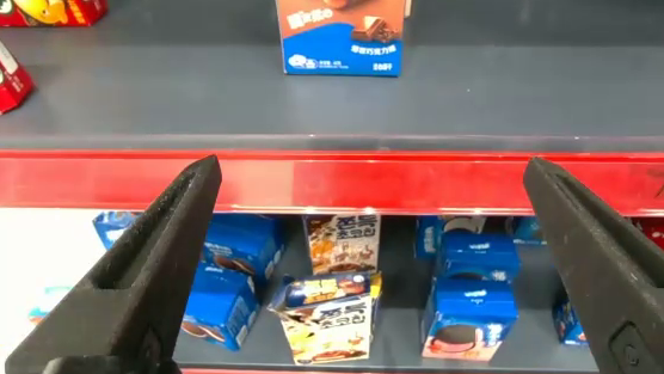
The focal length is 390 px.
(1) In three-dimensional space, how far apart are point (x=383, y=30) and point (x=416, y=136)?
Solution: About 79 mm, straight-line.
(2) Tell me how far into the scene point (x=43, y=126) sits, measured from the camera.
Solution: It's roughly 246 mm from the lens.
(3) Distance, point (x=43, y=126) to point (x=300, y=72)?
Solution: Just about 168 mm.
